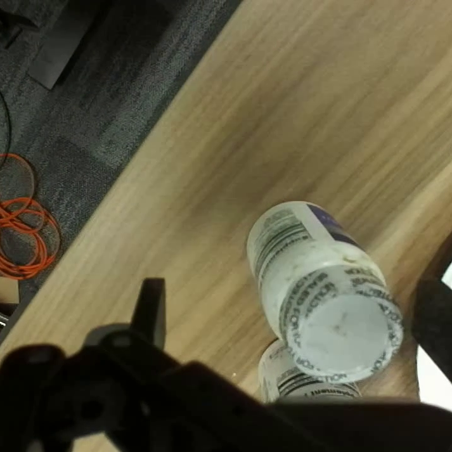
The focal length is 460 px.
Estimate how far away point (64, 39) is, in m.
1.109
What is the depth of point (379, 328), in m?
0.153
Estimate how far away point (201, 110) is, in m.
0.209
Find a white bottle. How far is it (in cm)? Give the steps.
Position in the image: (332, 314)
Edges: (270, 325), (370, 259)
Apparent size = sqrt((370 - 270)^2 + (325 - 259)^2) = 120 px
Real size ≈ 4.3 cm
Depth = focal length * real size / apparent size = 460 * 4.3 / 120 = 16.5 cm
